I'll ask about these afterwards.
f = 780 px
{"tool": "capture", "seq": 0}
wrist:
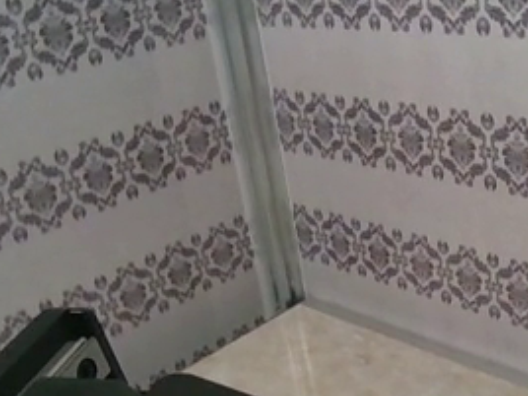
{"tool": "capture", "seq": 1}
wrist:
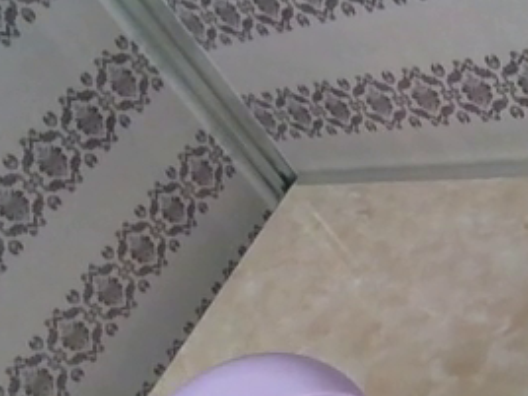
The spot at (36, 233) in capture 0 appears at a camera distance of 77.4 centimetres.
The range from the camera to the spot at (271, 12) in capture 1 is 79.8 centimetres.
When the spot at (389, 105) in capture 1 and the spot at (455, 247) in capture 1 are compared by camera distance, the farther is the spot at (389, 105) in capture 1.
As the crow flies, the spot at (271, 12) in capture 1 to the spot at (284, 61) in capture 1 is 6.1 centimetres.
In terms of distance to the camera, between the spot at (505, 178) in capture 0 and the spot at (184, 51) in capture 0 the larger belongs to the spot at (184, 51) in capture 0.
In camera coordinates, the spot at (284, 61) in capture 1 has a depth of 84.3 centimetres.
